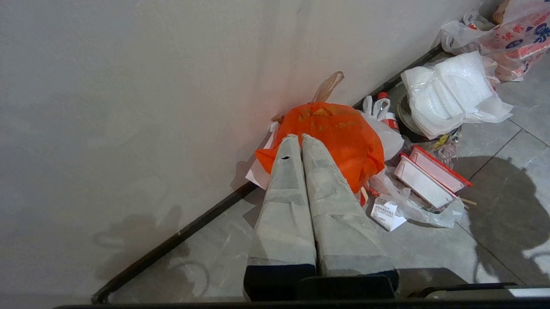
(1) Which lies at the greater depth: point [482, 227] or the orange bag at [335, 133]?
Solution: Point [482, 227].
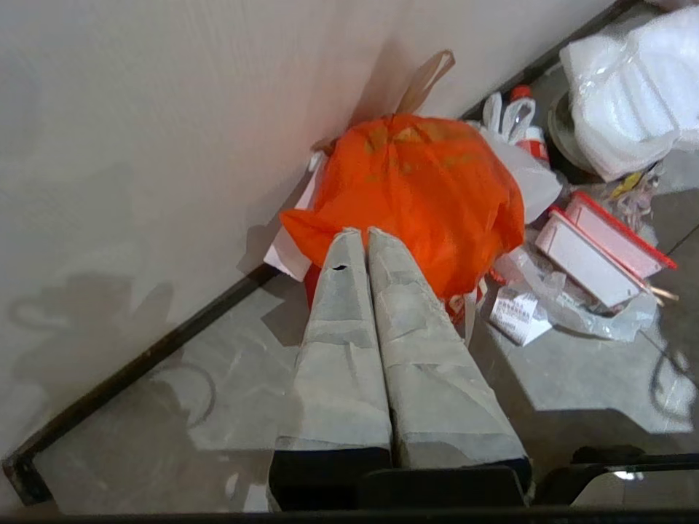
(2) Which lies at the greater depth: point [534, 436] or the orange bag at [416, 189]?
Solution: Point [534, 436].
